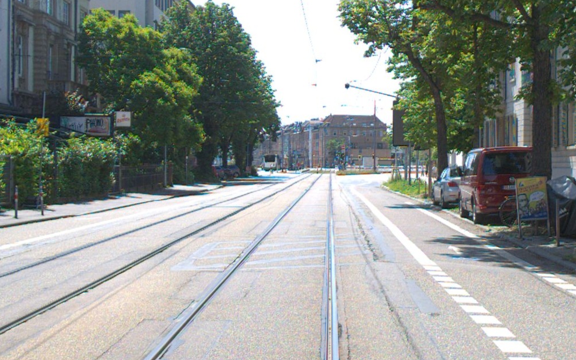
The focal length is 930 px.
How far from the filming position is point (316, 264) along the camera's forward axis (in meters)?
14.5

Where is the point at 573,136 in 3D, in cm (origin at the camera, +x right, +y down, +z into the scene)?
(1106, -161, 3519)

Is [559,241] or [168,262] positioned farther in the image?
[559,241]

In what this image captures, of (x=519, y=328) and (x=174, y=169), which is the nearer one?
(x=519, y=328)

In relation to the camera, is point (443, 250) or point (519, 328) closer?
point (519, 328)

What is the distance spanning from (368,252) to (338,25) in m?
23.4

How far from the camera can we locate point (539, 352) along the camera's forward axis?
764cm

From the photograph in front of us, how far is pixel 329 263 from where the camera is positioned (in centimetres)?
1475

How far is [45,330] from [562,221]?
13.5 meters

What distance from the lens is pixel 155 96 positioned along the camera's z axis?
5457cm

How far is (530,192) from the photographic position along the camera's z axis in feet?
65.4

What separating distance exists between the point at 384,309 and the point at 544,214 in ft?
35.5

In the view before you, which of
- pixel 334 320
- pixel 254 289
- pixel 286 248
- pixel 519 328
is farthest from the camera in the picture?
pixel 286 248

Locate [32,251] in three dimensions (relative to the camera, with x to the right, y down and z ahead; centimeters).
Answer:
(-449, 120, 1668)

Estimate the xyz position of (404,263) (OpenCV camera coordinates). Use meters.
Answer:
(1.89, 1.29, 14.95)

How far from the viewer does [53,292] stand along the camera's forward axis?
11305 millimetres

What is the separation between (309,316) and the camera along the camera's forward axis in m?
9.48

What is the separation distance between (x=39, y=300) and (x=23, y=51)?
44.4 m

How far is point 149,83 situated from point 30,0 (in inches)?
313

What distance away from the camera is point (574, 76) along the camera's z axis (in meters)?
15.3

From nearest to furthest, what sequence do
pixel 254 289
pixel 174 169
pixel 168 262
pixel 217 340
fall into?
1. pixel 217 340
2. pixel 254 289
3. pixel 168 262
4. pixel 174 169

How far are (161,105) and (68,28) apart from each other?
1216 cm

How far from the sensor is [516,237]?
2052 cm
